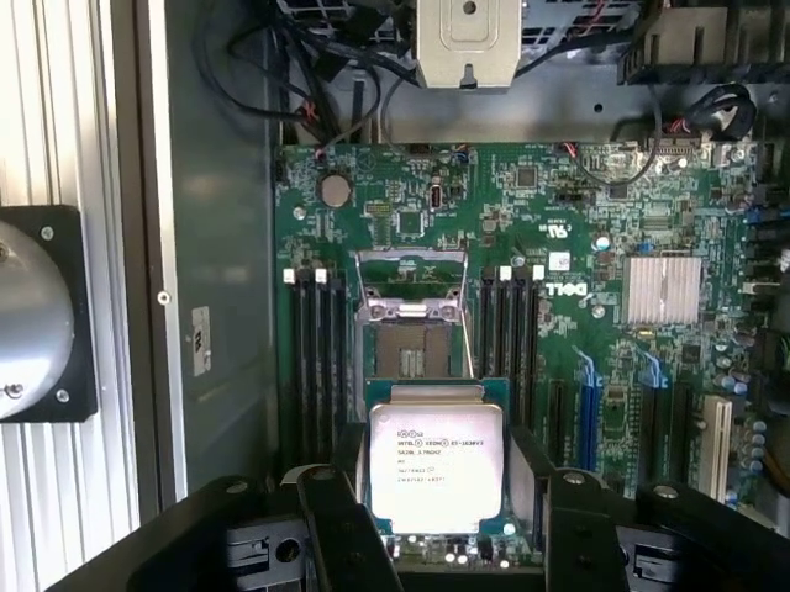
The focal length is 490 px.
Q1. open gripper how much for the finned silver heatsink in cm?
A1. 4.6

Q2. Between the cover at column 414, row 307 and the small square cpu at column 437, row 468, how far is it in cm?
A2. 18.0

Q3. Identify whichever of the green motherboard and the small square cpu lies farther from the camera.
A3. green motherboard

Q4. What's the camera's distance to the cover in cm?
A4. 31.3

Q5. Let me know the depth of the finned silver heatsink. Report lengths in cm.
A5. 30.1

